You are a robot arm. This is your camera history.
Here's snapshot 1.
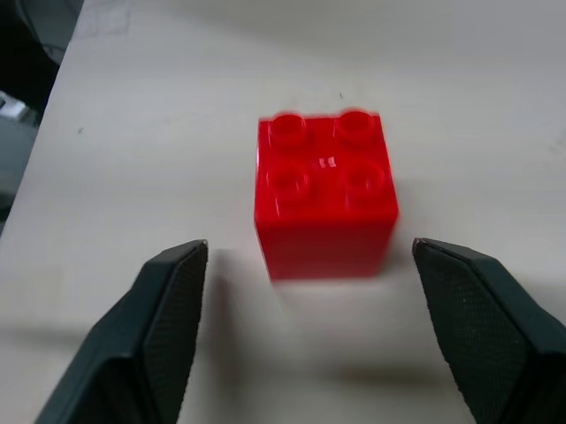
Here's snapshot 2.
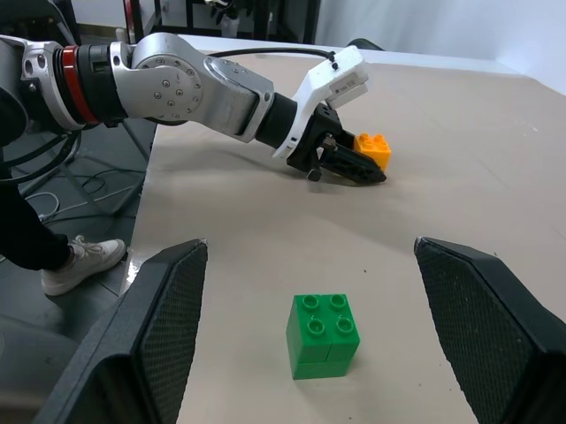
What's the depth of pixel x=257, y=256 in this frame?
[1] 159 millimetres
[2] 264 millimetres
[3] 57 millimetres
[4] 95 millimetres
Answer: [2] 264 millimetres
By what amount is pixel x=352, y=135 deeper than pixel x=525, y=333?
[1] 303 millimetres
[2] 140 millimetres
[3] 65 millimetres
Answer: [1] 303 millimetres
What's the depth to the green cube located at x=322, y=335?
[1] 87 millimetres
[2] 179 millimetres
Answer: [2] 179 millimetres
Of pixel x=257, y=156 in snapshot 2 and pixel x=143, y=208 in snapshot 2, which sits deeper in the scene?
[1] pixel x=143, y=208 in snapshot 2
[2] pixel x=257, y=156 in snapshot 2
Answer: [2] pixel x=257, y=156 in snapshot 2
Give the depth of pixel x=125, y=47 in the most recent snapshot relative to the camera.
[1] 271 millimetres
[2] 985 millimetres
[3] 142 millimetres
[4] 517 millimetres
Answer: [1] 271 millimetres
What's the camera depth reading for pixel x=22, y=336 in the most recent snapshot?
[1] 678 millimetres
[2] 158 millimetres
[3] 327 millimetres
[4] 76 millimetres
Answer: [3] 327 millimetres
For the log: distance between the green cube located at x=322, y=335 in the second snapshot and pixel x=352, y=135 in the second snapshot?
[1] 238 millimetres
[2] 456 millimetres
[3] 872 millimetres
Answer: [1] 238 millimetres
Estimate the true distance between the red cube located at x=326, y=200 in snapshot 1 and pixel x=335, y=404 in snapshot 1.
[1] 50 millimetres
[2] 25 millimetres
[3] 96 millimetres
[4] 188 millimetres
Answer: [1] 50 millimetres
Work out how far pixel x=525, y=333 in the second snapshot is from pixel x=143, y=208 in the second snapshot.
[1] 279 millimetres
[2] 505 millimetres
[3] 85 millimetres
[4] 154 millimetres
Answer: [1] 279 millimetres
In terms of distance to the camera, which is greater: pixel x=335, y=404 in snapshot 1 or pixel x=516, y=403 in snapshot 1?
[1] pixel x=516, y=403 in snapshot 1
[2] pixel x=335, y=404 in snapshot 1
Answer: [2] pixel x=335, y=404 in snapshot 1
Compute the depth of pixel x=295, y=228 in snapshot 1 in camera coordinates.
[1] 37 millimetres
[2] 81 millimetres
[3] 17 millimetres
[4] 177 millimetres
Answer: [2] 81 millimetres
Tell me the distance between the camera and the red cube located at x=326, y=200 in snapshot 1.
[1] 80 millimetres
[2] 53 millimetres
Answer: [1] 80 millimetres
